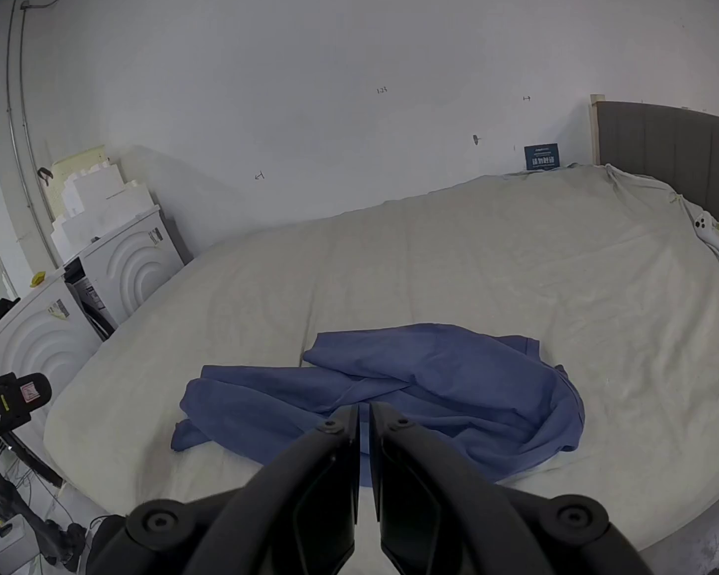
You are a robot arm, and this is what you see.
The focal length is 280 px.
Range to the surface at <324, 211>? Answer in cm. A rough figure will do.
It's about 128 cm away.
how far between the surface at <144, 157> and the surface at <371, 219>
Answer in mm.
About 1380 mm.
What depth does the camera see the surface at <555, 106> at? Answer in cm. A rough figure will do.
Estimated at 87 cm.
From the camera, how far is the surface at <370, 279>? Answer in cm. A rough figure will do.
Roughly 61 cm.
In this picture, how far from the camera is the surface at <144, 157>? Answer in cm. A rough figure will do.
I'd say 119 cm.
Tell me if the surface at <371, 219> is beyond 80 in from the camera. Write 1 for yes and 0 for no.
0
